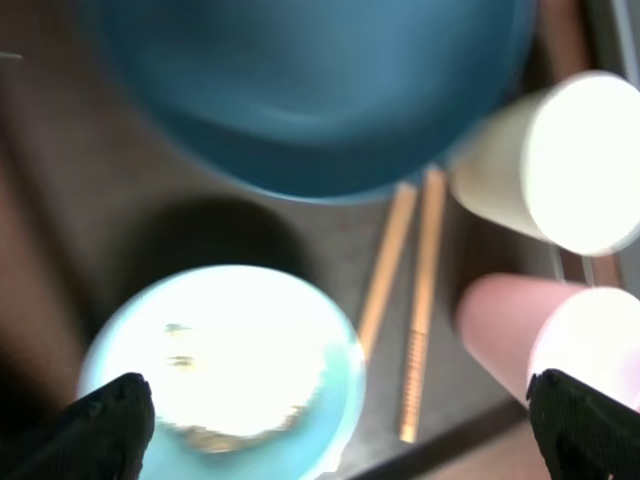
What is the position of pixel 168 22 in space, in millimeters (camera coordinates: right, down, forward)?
(-73, -106, 212)

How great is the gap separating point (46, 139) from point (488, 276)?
0.844 ft

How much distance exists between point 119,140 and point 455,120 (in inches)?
6.57

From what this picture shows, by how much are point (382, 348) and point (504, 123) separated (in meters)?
0.146

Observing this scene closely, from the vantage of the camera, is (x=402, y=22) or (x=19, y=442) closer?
(x=19, y=442)

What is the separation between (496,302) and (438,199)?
68mm

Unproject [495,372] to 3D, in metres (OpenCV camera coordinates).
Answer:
(0.097, 0.073, 0.233)

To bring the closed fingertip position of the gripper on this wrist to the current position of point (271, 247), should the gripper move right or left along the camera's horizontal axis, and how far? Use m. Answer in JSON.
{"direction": "left", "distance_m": 0.030}

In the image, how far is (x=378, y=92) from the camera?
0.787 feet

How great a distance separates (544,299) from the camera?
205mm

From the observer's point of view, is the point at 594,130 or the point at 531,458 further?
the point at 531,458

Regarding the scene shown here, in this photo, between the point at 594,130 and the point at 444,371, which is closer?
the point at 594,130

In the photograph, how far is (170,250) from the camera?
22.8cm

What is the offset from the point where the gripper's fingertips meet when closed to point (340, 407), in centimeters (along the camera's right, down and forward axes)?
(0.8, 5.0, 12.2)

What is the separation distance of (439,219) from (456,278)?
0.040m

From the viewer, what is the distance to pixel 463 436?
0.939 feet

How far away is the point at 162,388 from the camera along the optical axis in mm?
224

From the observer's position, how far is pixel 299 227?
243mm

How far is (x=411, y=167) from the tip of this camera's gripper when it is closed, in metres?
0.139

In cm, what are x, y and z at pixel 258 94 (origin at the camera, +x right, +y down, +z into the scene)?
(-3.2, -7.6, 22.7)

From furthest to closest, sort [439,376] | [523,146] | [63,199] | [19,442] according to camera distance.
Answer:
[439,376]
[63,199]
[523,146]
[19,442]

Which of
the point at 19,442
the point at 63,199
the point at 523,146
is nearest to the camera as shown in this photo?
the point at 19,442

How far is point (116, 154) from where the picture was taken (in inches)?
8.52

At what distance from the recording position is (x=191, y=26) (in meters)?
0.215

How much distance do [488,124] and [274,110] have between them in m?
0.113

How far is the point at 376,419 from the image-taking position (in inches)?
10.64

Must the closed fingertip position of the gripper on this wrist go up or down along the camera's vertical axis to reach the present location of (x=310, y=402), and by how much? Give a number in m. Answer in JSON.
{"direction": "down", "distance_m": 0.055}
